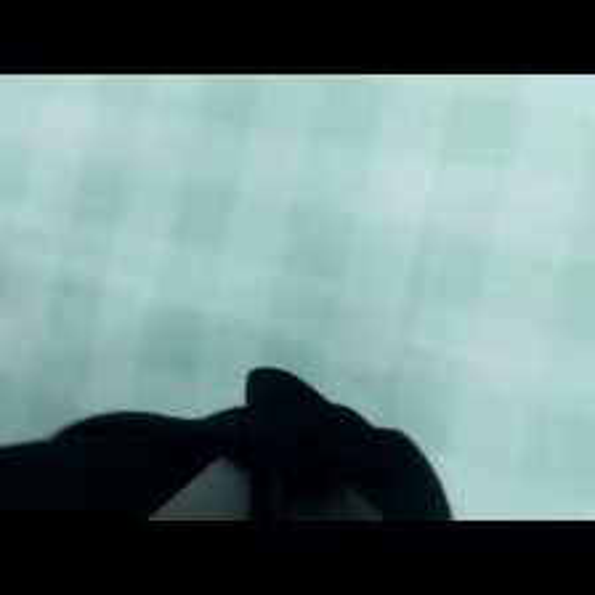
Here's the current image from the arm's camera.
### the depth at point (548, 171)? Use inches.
Approximately 13.1 in

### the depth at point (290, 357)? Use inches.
Approximately 14.2 in

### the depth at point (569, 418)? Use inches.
Approximately 12.6 in

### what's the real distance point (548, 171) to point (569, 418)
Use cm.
Approximately 13.3 cm

